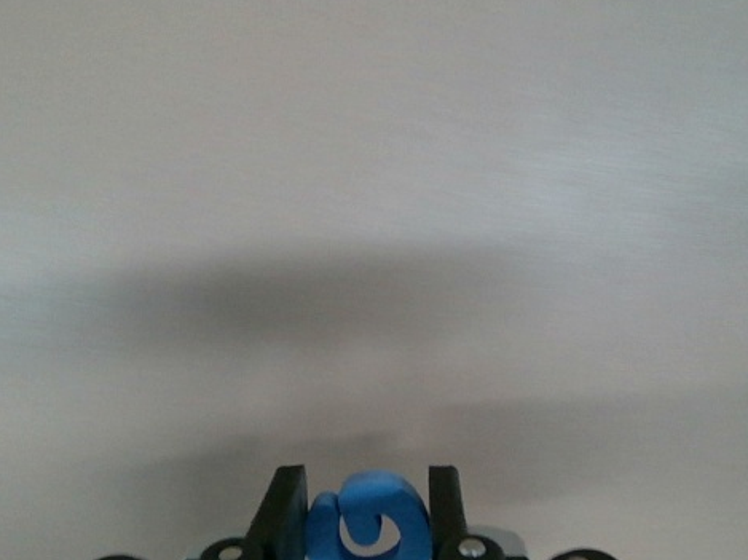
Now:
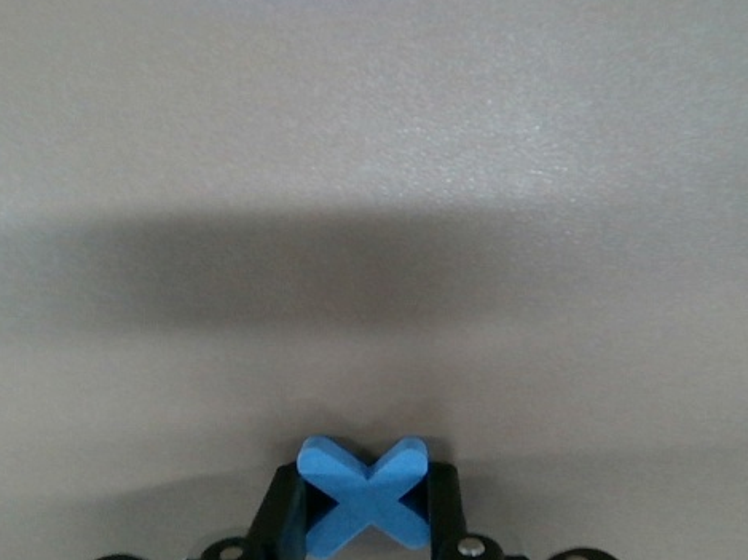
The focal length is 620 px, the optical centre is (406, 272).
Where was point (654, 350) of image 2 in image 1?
out of view
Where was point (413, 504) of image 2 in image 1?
moved
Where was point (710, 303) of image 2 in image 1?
out of view
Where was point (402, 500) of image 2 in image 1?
moved
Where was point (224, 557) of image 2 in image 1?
on the gripper
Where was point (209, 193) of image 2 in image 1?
out of view
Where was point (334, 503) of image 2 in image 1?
moved
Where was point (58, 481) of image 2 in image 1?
[738, 526]
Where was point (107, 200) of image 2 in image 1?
out of view
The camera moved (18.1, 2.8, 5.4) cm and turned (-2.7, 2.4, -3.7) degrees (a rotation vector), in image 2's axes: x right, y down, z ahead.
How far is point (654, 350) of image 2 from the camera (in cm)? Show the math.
Match in image 1: out of view, so can't triangulate
Estimated depth ≈ 15.0 cm
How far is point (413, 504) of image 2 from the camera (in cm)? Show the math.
Match in image 1: it moved, so can't triangulate
Estimated depth ≈ 14.6 cm
